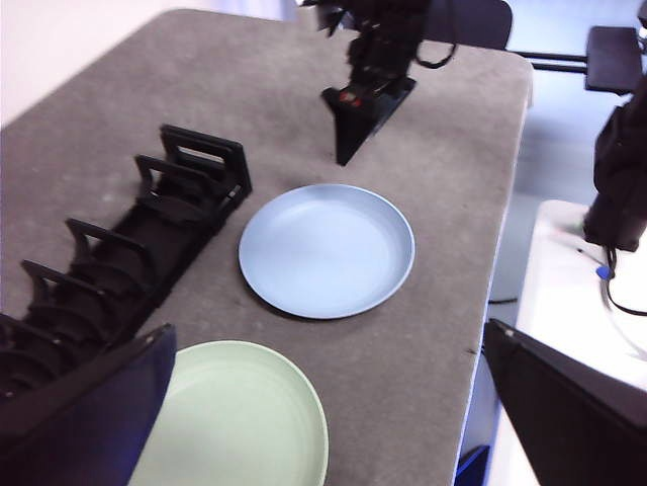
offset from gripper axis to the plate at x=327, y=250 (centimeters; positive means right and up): (-0.6, -12.8)
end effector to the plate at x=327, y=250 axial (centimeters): 39.6
